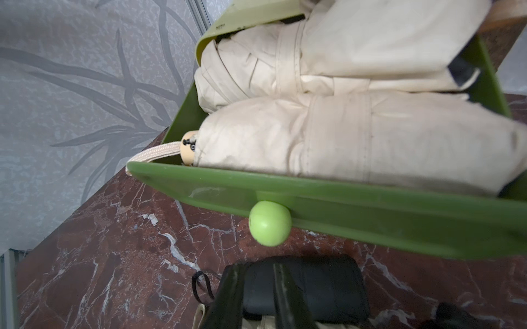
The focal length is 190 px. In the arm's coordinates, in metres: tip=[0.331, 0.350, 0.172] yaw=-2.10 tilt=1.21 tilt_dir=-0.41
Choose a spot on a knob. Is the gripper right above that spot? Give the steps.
Knob: pixel (270, 222)
Where the gripper would land: (301, 310)
Error right in the image ~ 0.010 m, ignoring height (the point only appears left of the landing spot because of the viewpoint)
Error up in the image ~ 0.016 m
Image right, in the arm's axes = (cos(yaw), sin(yaw)) = (cos(-2.10), sin(-2.10)) = (-0.505, -0.863)
Image up, in the arm's axes = (-sin(yaw), cos(yaw)) = (0.863, -0.505)
Move = error right * image right + error up * image up = 0.010 * (-0.505, -0.863) + 0.016 * (0.863, -0.505) = (0.009, -0.017) m
New position = tip + move = (0.331, 0.350) + (0.009, -0.017) = (0.340, 0.333) m
Distance to move = sqrt(0.009**2 + (-0.017)**2) = 0.019 m
Lined up (within 0.02 m)? 0.019 < 0.02, so yes
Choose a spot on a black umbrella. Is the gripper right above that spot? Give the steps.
Black umbrella: pixel (321, 287)
Where the gripper would land: (301, 310)
Error right in the image ~ 0.027 m
Error up in the image ~ 0.011 m
Image right, in the arm's axes = (cos(yaw), sin(yaw)) = (cos(-2.10), sin(-2.10)) = (-0.505, -0.863)
Image up, in the arm's axes = (-sin(yaw), cos(yaw)) = (0.863, -0.505)
Move = error right * image right + error up * image up = 0.027 * (-0.505, -0.863) + 0.011 * (0.863, -0.505) = (-0.004, -0.029) m
New position = tip + move = (0.331, 0.350) + (-0.004, -0.029) = (0.327, 0.321) m
Distance to move = sqrt((-0.004)**2 + (-0.029)**2) = 0.029 m
Lined up (within 0.02 m)? 0.029 >= 0.02, so no
